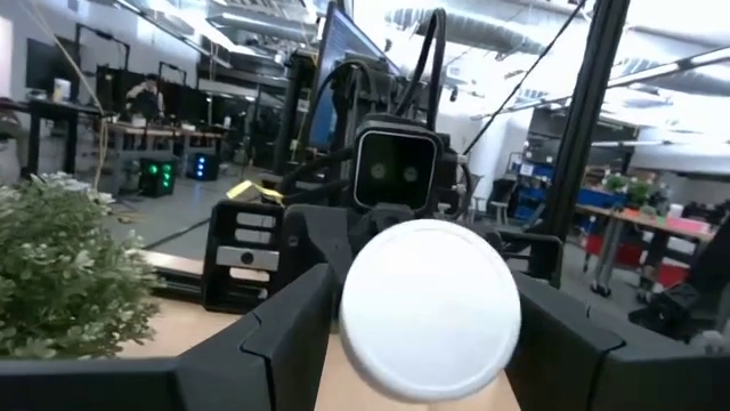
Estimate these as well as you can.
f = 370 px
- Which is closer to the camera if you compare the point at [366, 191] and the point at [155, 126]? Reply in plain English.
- The point at [366, 191] sits closer.
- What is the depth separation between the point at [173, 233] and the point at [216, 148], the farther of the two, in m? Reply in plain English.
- I'd say 1.94m.
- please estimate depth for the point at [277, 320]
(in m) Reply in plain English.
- Maybe 0.07m.
